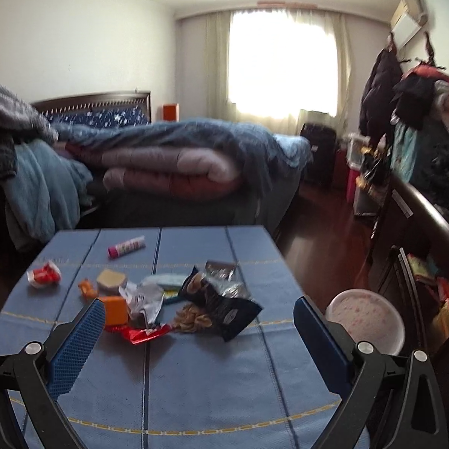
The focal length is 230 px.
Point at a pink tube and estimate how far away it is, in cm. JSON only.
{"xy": [127, 247], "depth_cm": 48.8}
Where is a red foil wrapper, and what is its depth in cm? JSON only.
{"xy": [145, 334], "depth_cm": 27.3}
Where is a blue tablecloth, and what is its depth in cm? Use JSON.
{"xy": [202, 388], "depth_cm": 23.9}
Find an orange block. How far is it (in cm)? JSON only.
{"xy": [115, 309], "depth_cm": 28.6}
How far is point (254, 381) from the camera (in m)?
0.25
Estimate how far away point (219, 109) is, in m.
3.02
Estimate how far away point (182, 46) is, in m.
2.74
